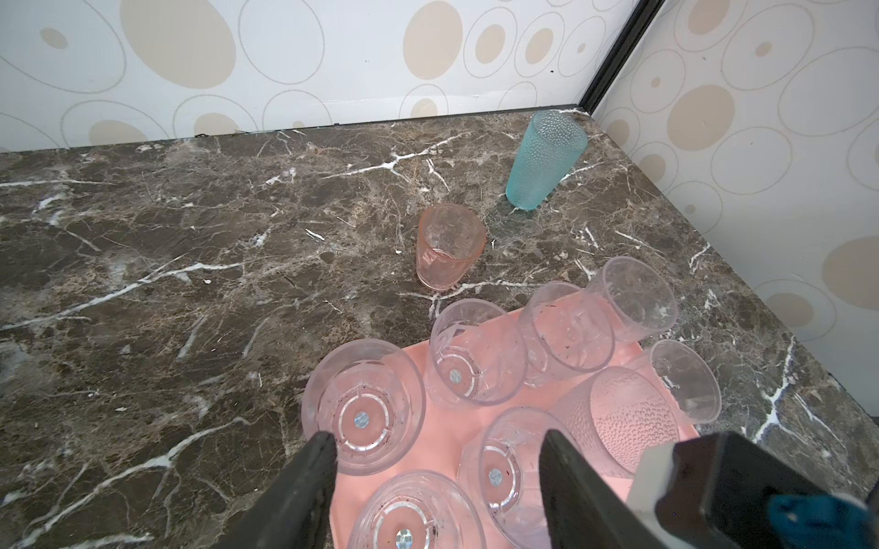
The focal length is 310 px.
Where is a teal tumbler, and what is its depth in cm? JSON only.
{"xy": [556, 140], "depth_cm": 40.4}
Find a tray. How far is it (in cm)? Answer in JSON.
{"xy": [450, 427], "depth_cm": 30.0}
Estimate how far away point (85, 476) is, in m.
0.232
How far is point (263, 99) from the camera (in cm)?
45.0
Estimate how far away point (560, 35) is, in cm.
58.4
